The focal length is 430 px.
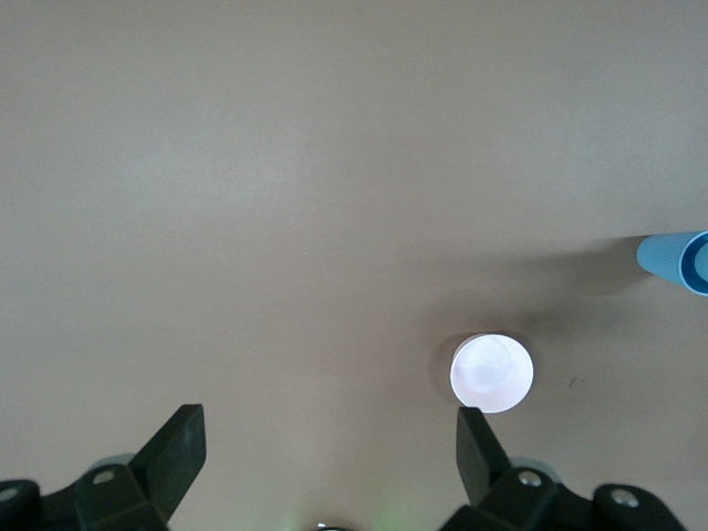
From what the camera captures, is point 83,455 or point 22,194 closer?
point 22,194

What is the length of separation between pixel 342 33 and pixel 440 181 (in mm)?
245

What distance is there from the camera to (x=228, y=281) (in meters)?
0.641

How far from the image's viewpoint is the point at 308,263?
63.5 centimetres

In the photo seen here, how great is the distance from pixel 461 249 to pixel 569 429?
334 millimetres

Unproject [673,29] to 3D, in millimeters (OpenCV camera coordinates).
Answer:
(426, -326, 576)

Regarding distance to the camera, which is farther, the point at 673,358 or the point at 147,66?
the point at 673,358

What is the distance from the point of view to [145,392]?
0.670 meters

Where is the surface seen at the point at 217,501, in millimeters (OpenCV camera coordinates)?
(-229, 379, 696)

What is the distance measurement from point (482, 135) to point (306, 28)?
11.24 inches

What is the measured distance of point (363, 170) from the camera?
0.614 meters

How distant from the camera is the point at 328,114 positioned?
603 mm

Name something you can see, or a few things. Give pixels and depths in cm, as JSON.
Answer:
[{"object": "blue cup", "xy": [678, 261], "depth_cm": 51.4}]

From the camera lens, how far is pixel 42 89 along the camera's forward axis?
60.5cm

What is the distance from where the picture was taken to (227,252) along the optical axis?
2.083 ft

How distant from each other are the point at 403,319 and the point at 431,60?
369 millimetres

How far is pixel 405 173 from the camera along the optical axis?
2.012 feet

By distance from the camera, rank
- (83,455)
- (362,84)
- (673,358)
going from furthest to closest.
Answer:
1. (83,455)
2. (673,358)
3. (362,84)
